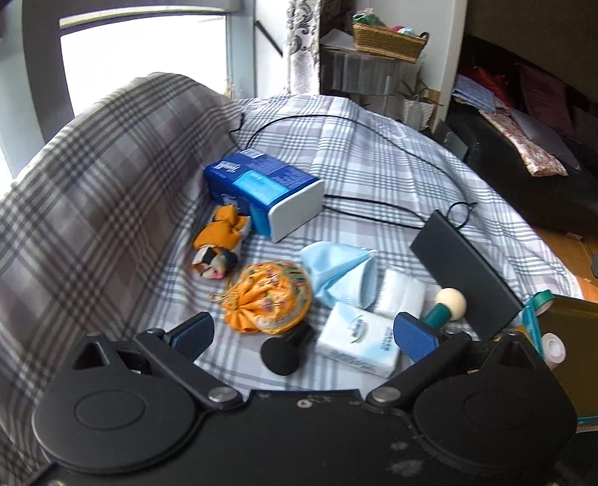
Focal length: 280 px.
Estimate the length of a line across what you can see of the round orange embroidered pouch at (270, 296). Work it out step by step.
True span: about 9.2 cm
Endpoints: (223, 316), (309, 281)
Span in the image = sqrt((309 - 223)^2 + (316 - 281)^2) = 93 px
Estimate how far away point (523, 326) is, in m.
0.275
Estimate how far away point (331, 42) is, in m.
0.736
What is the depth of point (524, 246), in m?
0.415
